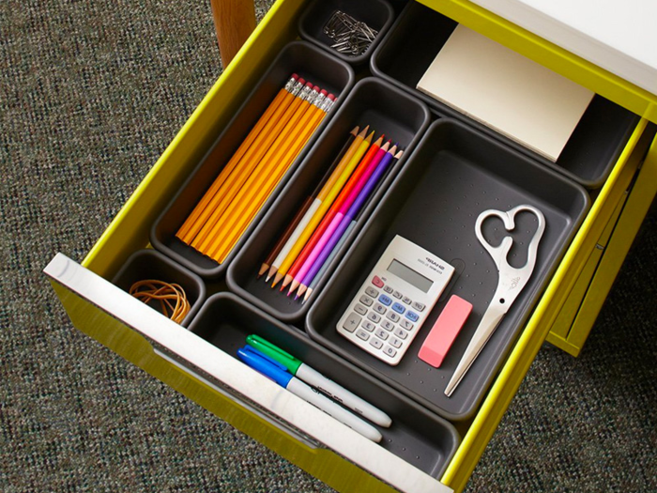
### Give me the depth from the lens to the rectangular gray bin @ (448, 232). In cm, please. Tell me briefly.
About 117.1 centimeters.

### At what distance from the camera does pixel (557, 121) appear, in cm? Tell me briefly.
Looks like 114.6 centimeters.

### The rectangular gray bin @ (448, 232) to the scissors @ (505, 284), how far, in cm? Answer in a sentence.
It comes to 7.6 centimeters.

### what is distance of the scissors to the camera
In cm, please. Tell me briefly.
About 113.2 centimeters from the camera.

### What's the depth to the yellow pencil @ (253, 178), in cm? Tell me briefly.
115.1 centimeters or so.

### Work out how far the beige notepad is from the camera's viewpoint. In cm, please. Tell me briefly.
Maybe 115.7 centimeters.

